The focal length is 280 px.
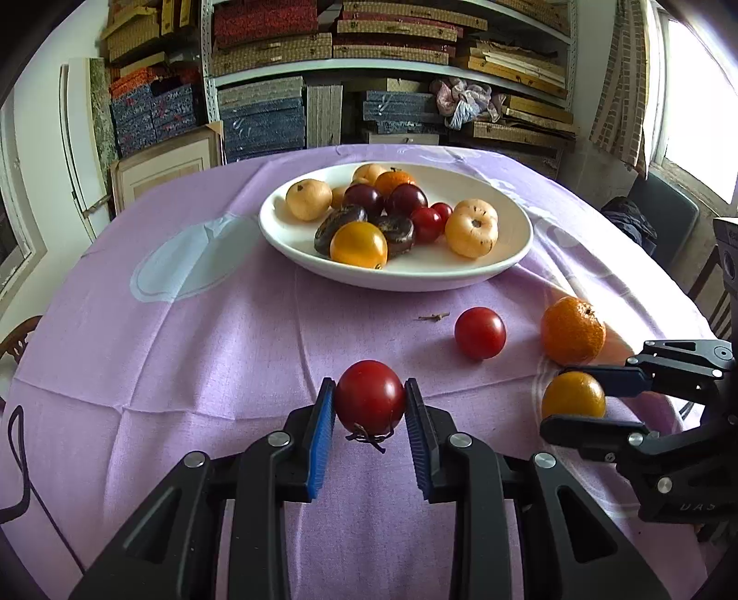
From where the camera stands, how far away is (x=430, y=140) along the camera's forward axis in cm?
118.2

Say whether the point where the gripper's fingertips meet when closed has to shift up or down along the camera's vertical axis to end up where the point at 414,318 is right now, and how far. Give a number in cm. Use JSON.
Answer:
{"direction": "up", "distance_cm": 3.2}

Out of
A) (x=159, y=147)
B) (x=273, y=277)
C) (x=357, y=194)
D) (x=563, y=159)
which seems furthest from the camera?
(x=563, y=159)

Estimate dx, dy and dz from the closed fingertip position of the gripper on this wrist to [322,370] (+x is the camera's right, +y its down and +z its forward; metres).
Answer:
(-0.027, -0.002, 0.029)

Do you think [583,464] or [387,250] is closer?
[583,464]

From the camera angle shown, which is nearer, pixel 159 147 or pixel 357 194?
pixel 357 194

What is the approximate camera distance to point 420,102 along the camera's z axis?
3.470 ft

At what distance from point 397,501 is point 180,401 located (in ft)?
0.439

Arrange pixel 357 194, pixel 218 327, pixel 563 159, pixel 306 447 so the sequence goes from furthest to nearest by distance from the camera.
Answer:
1. pixel 563 159
2. pixel 357 194
3. pixel 218 327
4. pixel 306 447

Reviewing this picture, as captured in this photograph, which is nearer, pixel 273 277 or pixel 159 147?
pixel 273 277

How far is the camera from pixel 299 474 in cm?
6.8

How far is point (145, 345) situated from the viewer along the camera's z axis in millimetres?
167

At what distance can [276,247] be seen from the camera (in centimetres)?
18.8

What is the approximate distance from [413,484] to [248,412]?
9.4 cm

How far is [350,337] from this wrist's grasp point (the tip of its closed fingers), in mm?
53

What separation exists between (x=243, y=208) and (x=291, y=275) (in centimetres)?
17.6

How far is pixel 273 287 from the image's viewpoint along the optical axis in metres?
0.211

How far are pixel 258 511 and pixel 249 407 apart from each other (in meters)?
0.099

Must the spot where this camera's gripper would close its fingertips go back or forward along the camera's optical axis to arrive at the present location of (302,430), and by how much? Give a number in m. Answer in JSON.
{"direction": "back", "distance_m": 0.045}

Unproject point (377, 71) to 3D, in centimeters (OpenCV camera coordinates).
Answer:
(3.7, -116.8, 99.3)

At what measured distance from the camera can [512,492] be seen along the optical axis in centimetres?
6.3

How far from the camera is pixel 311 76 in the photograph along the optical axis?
993 mm

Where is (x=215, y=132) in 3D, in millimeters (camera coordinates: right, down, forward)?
(-673, -786, 907)

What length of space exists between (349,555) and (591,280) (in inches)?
12.17

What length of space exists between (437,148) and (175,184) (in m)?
0.613

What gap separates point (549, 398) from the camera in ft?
0.385

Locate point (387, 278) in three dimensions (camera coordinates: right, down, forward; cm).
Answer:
(1.0, -2.1, 16.5)
